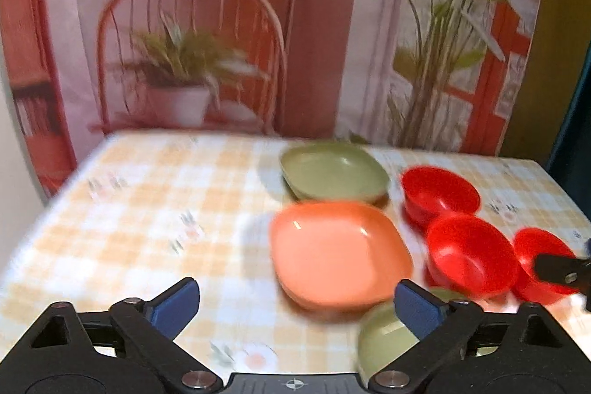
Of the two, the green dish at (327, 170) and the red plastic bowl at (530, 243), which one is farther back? green dish
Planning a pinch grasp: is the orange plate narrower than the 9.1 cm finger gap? no
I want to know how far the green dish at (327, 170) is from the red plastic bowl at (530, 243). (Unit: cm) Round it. 33
